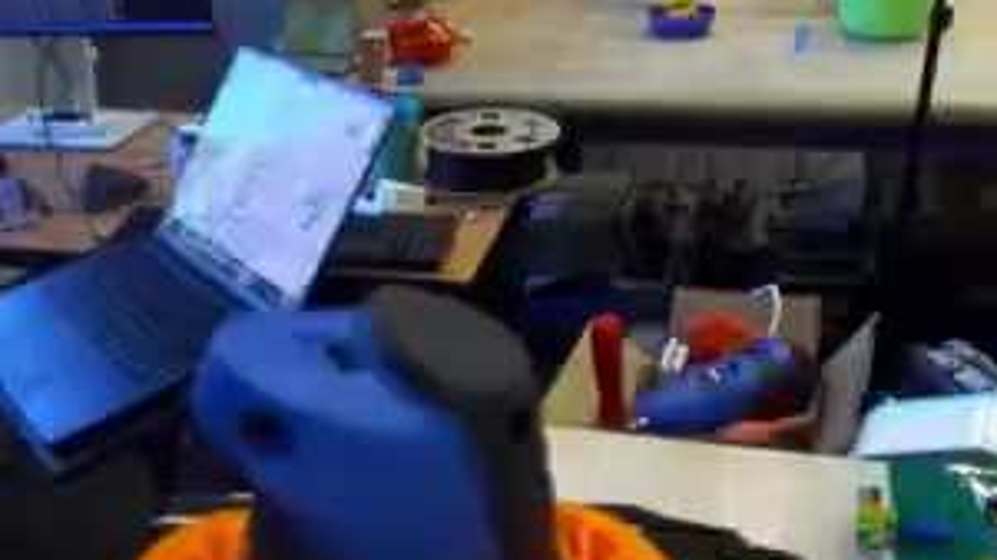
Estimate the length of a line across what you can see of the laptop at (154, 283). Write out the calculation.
Real size ≈ 42.2 cm
Edge pixels: (10, 418), (362, 91)
Size in the image = √((362 − 10)² + (418 − 91)²) = 480 px
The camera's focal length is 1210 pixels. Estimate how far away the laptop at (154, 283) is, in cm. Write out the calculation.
Depth = focal length × real size ÷ size in the image = 1210 × 42.2 ÷ 480 = 106.4 cm
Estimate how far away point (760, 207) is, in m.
2.63
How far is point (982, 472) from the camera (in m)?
0.81
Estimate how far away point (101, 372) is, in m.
1.06
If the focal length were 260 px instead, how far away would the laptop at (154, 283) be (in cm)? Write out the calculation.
Depth = focal length × real size ÷ size in the image = 260 × 42.2 ÷ 480 = 22.9 cm
